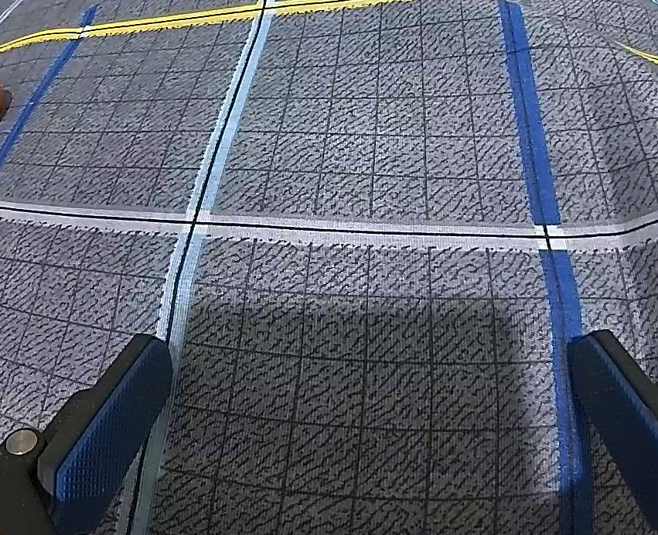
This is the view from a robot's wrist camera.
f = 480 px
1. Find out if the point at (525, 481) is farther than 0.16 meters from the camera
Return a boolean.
false
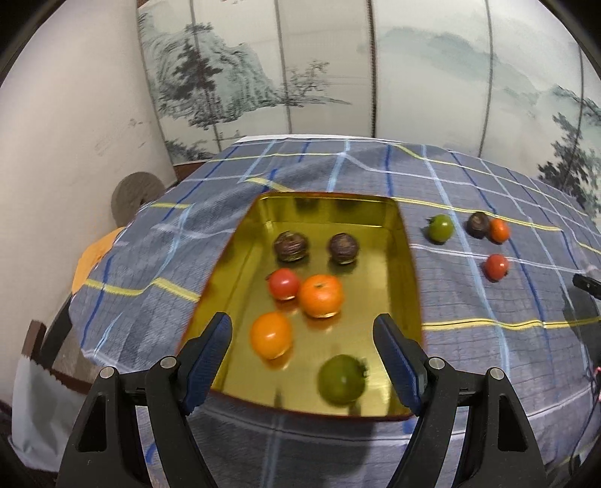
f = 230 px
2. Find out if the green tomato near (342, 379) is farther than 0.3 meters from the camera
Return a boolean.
false
